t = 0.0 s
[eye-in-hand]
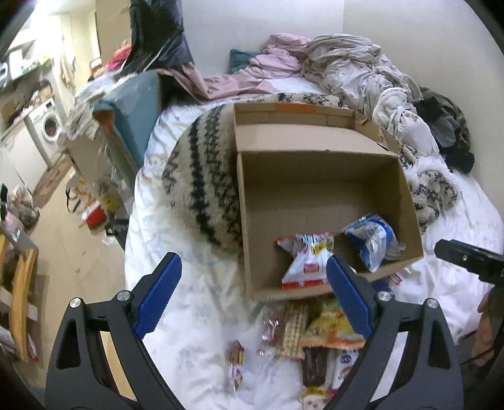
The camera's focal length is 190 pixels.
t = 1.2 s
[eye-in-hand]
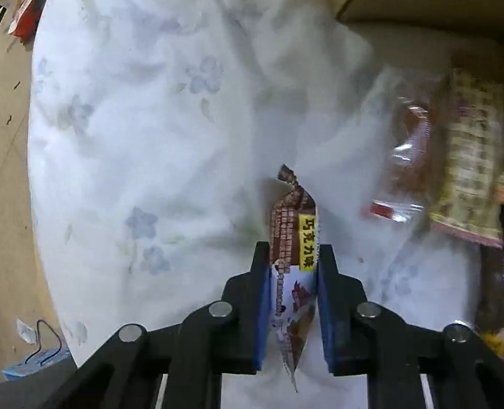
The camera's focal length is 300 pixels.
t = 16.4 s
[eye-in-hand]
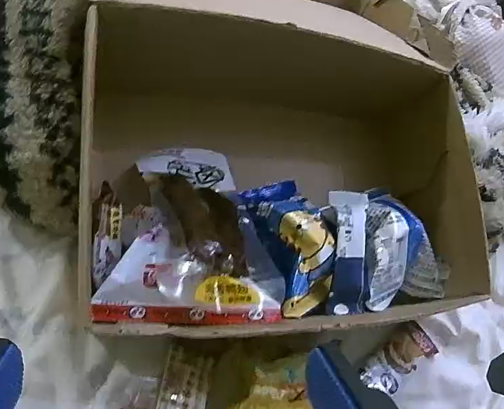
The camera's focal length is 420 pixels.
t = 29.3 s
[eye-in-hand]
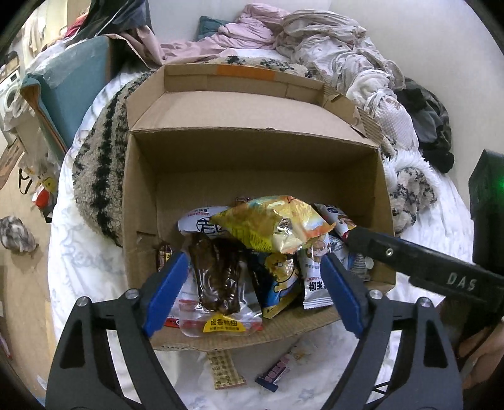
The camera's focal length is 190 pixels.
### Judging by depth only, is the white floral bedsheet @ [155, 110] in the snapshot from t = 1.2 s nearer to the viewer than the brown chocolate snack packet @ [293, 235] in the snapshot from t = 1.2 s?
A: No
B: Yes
A

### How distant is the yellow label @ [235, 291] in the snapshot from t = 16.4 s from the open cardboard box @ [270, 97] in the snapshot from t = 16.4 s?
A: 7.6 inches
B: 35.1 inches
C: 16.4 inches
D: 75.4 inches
A

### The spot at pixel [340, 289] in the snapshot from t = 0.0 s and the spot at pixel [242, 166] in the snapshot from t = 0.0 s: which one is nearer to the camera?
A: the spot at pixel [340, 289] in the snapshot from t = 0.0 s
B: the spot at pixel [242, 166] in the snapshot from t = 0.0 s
A

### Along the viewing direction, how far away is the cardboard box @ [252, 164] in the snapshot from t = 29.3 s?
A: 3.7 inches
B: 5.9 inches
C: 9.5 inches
C

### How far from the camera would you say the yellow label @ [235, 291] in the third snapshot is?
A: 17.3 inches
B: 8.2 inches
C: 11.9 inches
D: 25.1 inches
B

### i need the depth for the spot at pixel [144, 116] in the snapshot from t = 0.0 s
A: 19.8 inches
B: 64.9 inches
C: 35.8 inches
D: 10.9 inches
A

